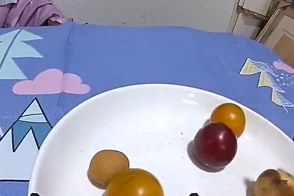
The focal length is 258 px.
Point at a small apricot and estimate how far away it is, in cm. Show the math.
Location: (108, 166)
Opposite edges: (89, 180), (122, 152)
Span in pixels = sqrt((122 - 89)^2 + (180 - 152)^2) = 43 px
Actual span: about 3.1 cm
Distance from the camera = focal length * actual span / span in pixels = 258 * 3.1 / 43 = 18.6 cm
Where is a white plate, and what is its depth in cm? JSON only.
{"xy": [151, 118], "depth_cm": 24.6}
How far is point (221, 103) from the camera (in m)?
0.257
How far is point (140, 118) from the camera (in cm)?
24.1
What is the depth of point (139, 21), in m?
1.225
